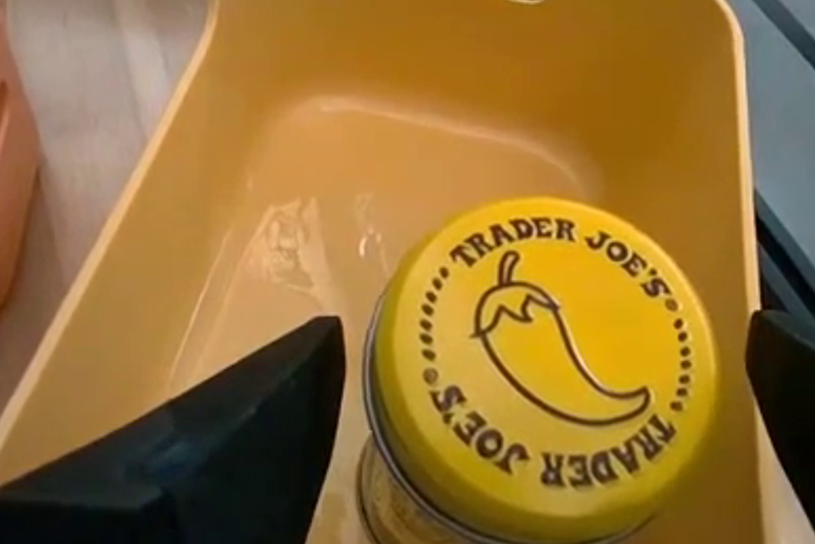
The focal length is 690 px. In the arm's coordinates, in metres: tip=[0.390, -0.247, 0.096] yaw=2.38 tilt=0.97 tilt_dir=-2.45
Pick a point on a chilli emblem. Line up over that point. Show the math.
Chilli emblem: at (544, 374)
Spot straight below the gripper: (540, 355)
Gap right in the picture ~ -0.004 m
Gap up in the picture ~ -0.009 m
Picture right, in the arm's axes = (cos(yaw), sin(yaw)) = (cos(2.38), sin(2.38)) = (-0.724, 0.690)
Picture up, in the arm's axes = (-sin(yaw), cos(yaw)) = (-0.690, -0.724)
Move = gap right * picture right + gap up * picture up = -0.004 * (-0.724, 0.690) + (-0.009) * (-0.690, -0.724) = (0.009, 0.004) m
New position = tip + move = (0.390, -0.247) + (0.009, 0.004) = (0.399, -0.243) m
Distance to move = sqrt(0.009**2 + 0.004**2) = 0.010 m
Lined up before the move (within 0.02 m)? 0.010 < 0.02, so yes
